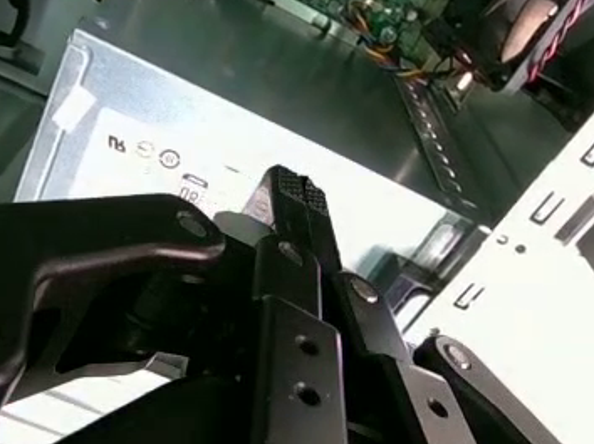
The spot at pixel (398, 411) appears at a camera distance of 3.6 in.
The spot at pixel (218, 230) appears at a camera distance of 4.6 in.
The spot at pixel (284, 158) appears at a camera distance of 8.3 in.
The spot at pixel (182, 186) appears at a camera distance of 8.4 in.
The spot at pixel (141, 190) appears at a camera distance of 8.5 in.
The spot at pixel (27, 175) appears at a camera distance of 8.3 in.
